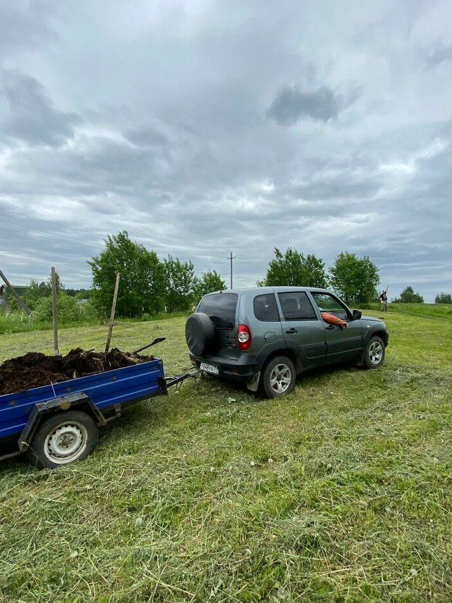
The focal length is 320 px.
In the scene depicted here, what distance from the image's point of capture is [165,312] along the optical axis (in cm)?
3293

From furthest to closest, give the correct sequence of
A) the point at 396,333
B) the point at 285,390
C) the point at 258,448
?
the point at 396,333, the point at 285,390, the point at 258,448

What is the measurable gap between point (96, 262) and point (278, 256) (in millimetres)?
23158

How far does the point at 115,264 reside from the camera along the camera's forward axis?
30.4 meters

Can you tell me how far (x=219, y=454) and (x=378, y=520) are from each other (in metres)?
1.54

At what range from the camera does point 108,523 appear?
234cm

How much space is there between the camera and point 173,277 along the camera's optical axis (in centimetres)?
3568

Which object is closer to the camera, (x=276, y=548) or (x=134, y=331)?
(x=276, y=548)

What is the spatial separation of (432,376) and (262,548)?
510cm

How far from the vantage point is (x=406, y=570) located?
6.19 ft

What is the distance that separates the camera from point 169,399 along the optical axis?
16.3ft

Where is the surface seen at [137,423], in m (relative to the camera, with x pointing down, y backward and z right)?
(1.61, -4.15, -1.17)

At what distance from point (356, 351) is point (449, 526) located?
4.01m

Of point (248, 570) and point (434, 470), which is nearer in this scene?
point (248, 570)

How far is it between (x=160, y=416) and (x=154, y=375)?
75 centimetres

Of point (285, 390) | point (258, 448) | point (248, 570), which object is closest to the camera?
point (248, 570)

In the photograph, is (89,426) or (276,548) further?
(89,426)

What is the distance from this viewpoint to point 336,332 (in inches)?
224

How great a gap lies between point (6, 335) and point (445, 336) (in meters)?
18.5

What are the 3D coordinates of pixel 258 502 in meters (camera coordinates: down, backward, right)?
(1.61, -2.50, 0.25)

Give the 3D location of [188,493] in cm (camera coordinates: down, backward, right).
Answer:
(164, -267, -32)

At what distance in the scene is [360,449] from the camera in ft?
10.8

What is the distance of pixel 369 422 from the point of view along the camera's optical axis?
3971 mm
